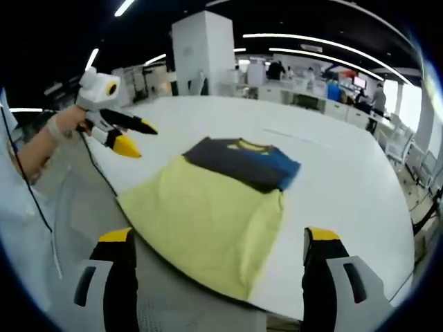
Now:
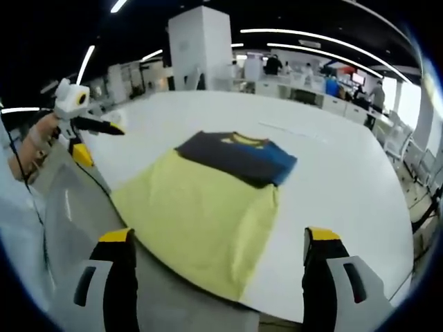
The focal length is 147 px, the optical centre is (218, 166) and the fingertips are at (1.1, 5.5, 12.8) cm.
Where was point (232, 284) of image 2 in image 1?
[241, 285]
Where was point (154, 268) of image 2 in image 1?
[162, 270]
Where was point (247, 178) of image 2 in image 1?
[253, 183]
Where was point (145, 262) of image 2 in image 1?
[153, 264]
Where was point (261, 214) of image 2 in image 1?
[267, 218]
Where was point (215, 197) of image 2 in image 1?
[223, 202]
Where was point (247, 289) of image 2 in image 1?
[254, 290]
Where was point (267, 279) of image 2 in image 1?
[273, 280]
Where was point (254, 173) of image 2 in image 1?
[260, 179]
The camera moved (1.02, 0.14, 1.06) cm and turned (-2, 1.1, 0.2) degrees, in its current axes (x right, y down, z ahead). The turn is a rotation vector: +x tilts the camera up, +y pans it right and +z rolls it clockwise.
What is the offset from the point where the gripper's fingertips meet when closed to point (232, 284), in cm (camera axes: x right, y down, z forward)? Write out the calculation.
Match in image 1: (241, 285)
Lens distortion: too large to triangulate
Estimated depth ≈ 15.9 cm
Right of the camera ≈ 2.0 cm
Down from the camera ≈ 16.8 cm
Offset = (right, down, depth) − fingertips = (2.0, 16.8, 15.9) − (1.1, 5.5, 12.8) = (0.9, 11.3, 3.1) cm
Between the fingers? no
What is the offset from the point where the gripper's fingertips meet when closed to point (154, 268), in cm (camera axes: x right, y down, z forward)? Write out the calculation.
Match in image 1: (162, 270)
Lens distortion: too large to triangulate
Estimated depth ≈ 18.3 cm
Right of the camera ≈ -10.6 cm
Down from the camera ≈ 16.9 cm
Offset = (right, down, depth) − fingertips = (-10.6, 16.9, 18.3) − (1.1, 5.5, 12.8) = (-11.7, 11.4, 5.5) cm
Between the fingers? no
